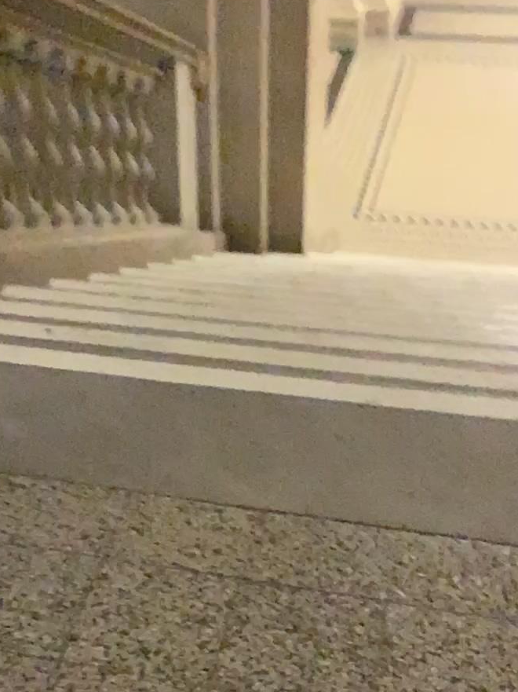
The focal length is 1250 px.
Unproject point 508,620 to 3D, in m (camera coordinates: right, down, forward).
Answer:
(0.33, 0.36, 1.65)

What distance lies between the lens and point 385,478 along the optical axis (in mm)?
1887

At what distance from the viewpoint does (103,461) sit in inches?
75.0

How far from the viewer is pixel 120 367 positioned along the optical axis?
7.19 feet

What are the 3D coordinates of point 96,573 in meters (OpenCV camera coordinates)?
(-0.23, 0.32, 1.72)

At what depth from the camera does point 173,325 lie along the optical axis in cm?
261

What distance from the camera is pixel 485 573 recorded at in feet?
5.69

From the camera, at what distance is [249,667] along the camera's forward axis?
1573 mm

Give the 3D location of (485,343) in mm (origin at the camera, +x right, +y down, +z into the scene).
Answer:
(500, -3, 2829)

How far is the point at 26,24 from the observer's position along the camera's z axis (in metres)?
3.67

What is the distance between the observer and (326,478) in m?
1.89

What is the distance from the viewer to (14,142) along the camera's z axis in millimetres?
3657
